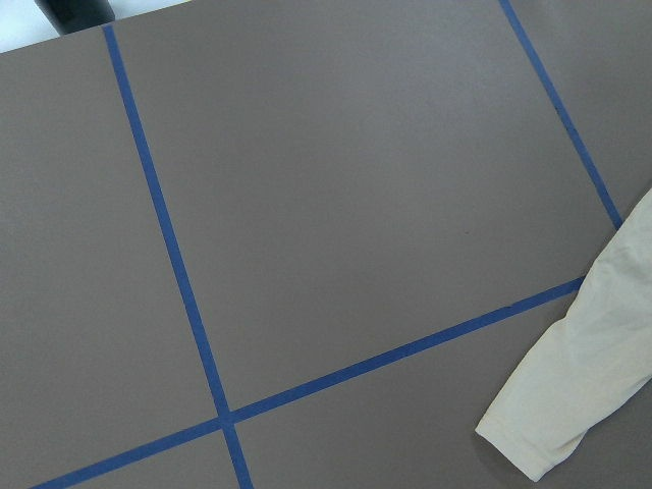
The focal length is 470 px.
distance from camera to the spot at pixel (x=196, y=454)? Give it in metres. A rough figure will do. Tell me briefly. 0.39 meters from the camera.
At what distance from the camera does the spot at pixel (x=417, y=198) appear? Give it in metres. A rough figure will do. Tell me briefly. Approximately 0.45 meters.
Along the viewing direction, how far away is the spot at pixel (x=469, y=276)? Give it in metres. A rough figure will do. Tell me briefly. About 0.43 meters.
Distance from camera: which is greater, the spot at pixel (x=542, y=109) or the spot at pixel (x=335, y=392)? Answer in a sentence. The spot at pixel (x=542, y=109) is more distant.
For this image, determine the depth of the spot at pixel (x=549, y=457). Give it in metres. A rough figure will do. Tell me briefly. Roughly 0.39 meters.
